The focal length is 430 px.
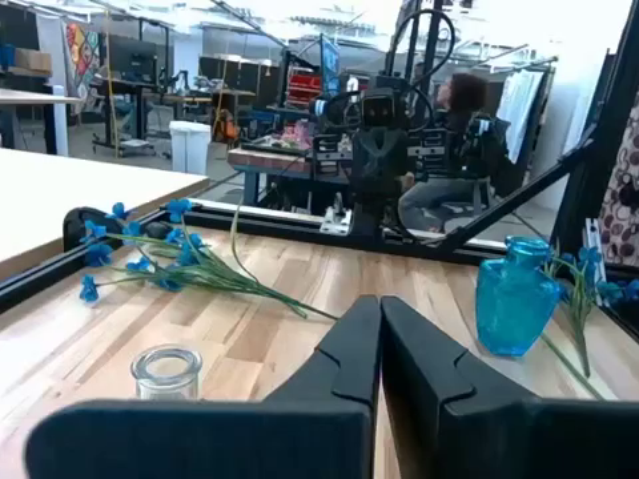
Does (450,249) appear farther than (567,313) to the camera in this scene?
Yes

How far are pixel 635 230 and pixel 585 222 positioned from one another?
2832 mm

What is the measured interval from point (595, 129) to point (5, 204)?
102.3 cm

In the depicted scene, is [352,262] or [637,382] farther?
[352,262]

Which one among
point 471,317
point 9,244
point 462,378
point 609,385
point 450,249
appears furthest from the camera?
point 450,249

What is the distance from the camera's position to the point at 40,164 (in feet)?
3.78

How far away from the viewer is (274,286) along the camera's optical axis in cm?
58.4

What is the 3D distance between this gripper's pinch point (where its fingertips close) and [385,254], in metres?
0.65

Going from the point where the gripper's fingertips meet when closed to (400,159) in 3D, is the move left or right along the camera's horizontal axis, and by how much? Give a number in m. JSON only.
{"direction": "right", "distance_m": 0.093}

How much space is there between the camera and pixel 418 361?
71 mm

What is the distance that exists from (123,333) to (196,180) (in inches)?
30.67

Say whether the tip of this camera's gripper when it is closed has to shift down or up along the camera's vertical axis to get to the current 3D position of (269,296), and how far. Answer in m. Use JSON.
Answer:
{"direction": "down", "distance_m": 0.051}

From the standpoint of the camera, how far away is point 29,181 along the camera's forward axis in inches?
38.09

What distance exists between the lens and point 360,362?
0.07m

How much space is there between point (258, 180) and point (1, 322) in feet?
4.89

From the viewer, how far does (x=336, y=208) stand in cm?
90.8

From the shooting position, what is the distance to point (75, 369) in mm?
383

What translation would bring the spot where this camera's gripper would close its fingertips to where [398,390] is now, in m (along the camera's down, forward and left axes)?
(0.010, -0.025, 0.001)

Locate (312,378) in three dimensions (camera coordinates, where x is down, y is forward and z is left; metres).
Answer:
(0.021, 0.065, 0.001)

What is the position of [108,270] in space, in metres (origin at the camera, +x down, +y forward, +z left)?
(0.041, 0.578, 0.275)

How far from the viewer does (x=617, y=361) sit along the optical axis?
0.48 m

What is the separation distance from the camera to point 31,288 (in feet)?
1.64

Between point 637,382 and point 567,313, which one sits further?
point 567,313

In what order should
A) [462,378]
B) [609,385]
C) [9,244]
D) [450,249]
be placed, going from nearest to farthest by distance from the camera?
[462,378] < [609,385] < [9,244] < [450,249]

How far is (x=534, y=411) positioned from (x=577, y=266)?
71.6cm

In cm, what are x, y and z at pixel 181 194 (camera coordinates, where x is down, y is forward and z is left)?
(-10.9, 107.3, 33.4)

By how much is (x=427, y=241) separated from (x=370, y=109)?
0.29 meters
